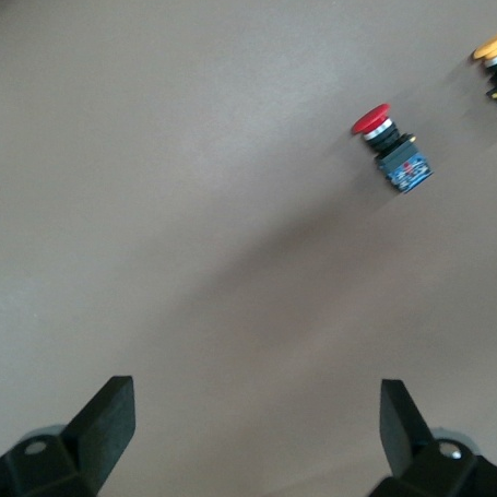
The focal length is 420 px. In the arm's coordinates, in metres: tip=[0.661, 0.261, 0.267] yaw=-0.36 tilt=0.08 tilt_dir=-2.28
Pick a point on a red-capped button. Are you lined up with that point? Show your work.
Red-capped button: pixel (377, 115)
Where the gripper would land: (283, 243)
Offset right in the picture ≈ 0.086 m
Offset up in the picture ≈ 0.122 m
Picture right, in the arm's axes = (cos(yaw), sin(yaw)) = (cos(-0.36), sin(-0.36)) = (0.936, -0.352)
Picture up, in the arm's axes = (-sin(yaw), cos(yaw)) = (0.352, 0.936)
Move = offset right × picture right + offset up × picture up = 0.086 × (0.936, -0.352) + 0.122 × (0.352, 0.936) = (0.123, 0.084) m
New position = tip + move = (0.661, 0.261) + (0.123, 0.084) = (0.784, 0.345) m
Distance to move = √(0.123² + 0.084²) = 0.149 m
Lined up (within 0.02 m)? 0.149 ≥ 0.02, so no
